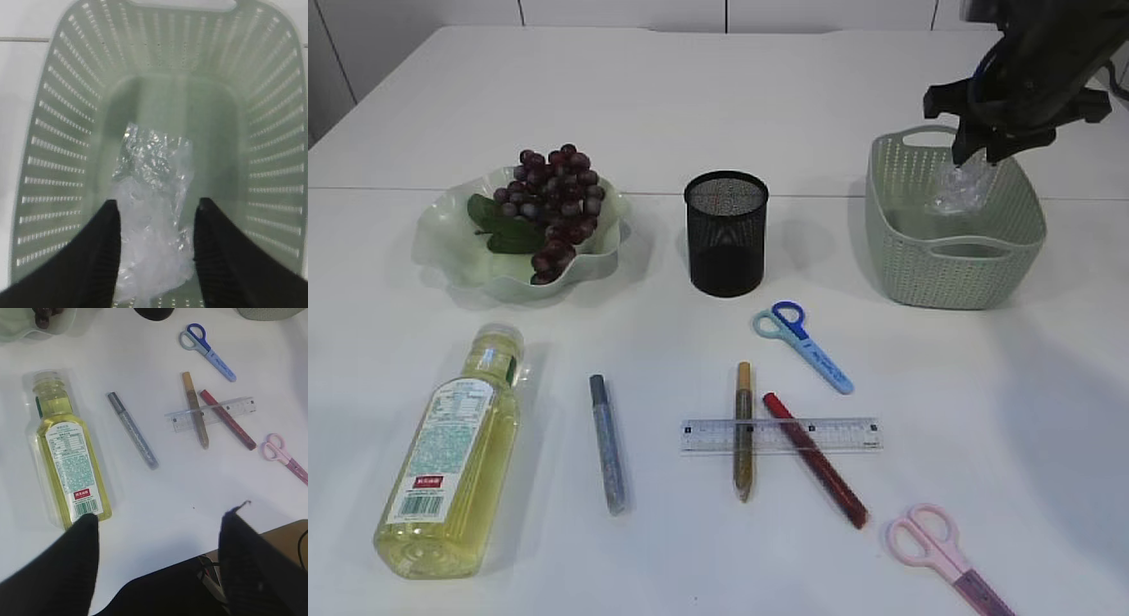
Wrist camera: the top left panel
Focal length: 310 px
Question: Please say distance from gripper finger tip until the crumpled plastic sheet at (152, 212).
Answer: 13.7 cm from the fingertips.

